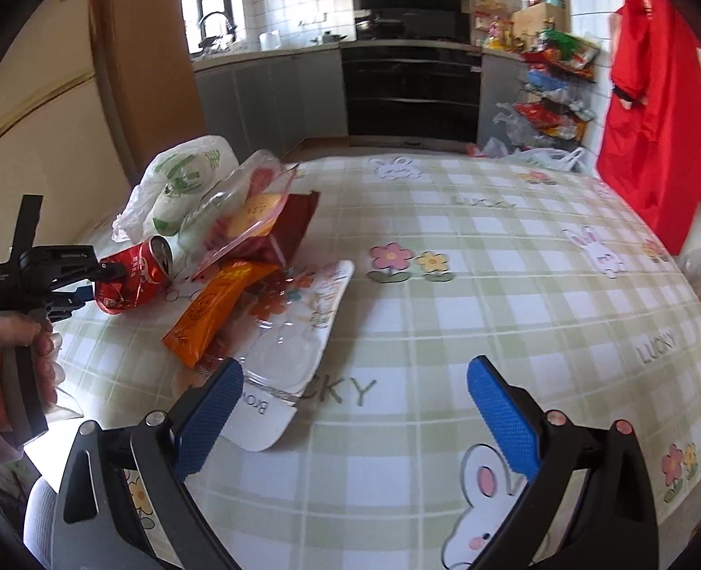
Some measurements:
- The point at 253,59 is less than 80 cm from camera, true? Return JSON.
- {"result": false}
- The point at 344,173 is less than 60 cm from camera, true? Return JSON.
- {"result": true}
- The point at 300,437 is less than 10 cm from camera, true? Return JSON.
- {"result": false}
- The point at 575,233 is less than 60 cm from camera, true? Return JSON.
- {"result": true}
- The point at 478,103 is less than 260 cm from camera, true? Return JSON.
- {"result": true}
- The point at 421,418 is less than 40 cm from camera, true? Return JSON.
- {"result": true}
